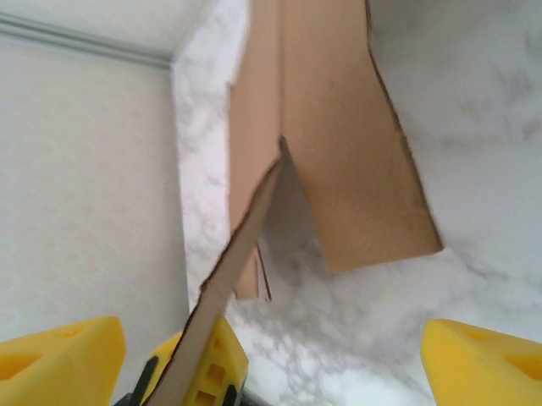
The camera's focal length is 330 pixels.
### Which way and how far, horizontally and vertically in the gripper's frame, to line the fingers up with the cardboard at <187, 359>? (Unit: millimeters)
To center the cardboard at <187, 359> on the tool axis, the gripper moves 44 millimeters to the left and 71 millimeters down.

